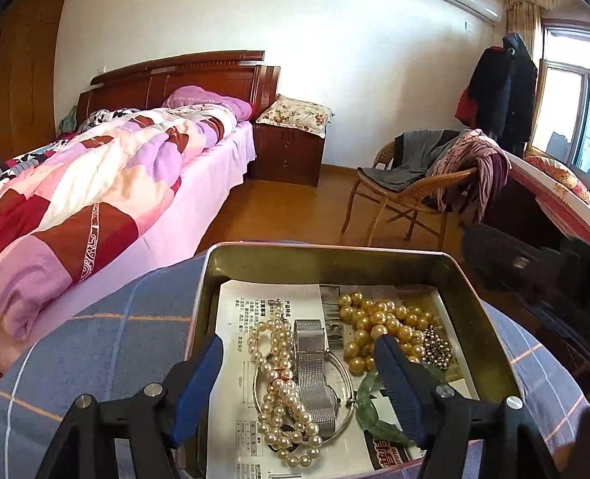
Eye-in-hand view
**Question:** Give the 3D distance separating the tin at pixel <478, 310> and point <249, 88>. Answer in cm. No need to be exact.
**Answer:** 210 centimetres

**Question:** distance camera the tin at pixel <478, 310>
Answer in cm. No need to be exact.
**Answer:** 16 centimetres

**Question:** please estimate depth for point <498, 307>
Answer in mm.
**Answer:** 1100 millimetres

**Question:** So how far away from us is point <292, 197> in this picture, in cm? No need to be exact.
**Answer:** 184 centimetres

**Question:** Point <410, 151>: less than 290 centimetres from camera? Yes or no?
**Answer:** yes

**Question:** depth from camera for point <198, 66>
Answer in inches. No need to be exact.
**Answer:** 68 inches

